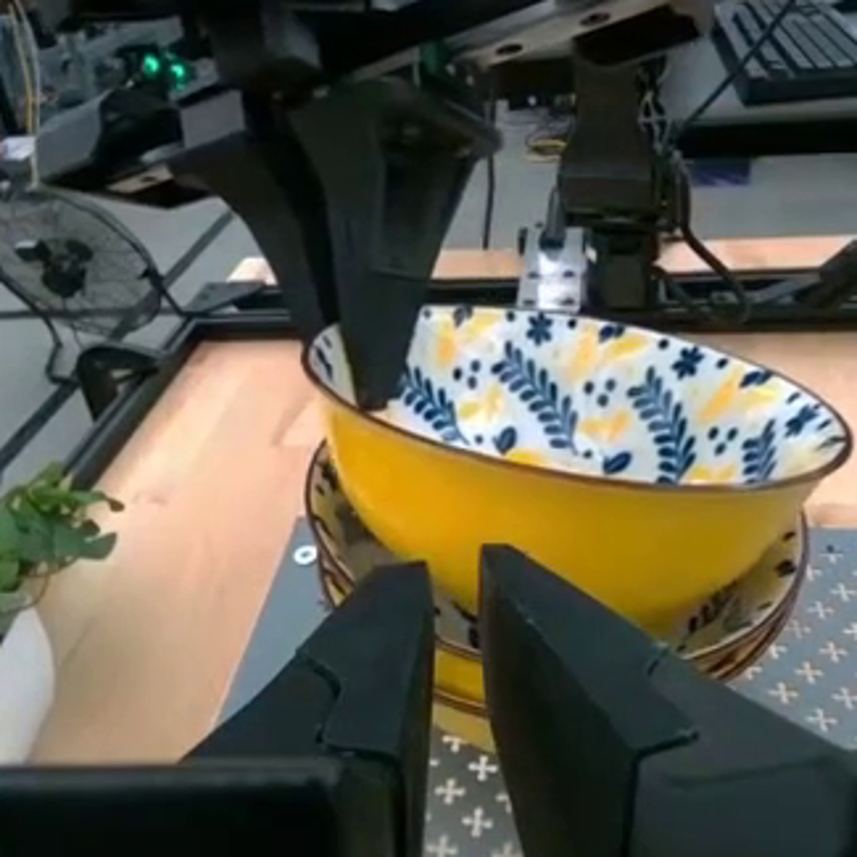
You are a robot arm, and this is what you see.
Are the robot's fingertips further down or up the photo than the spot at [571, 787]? The robot's fingertips are further up in the photo.
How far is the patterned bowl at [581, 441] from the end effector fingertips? About 15.4cm from the patterned bowl at [581, 441].
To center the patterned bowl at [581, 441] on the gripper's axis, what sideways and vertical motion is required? Go 5.4cm to the right and 3.6cm down.
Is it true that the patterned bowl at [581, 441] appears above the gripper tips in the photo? Yes.
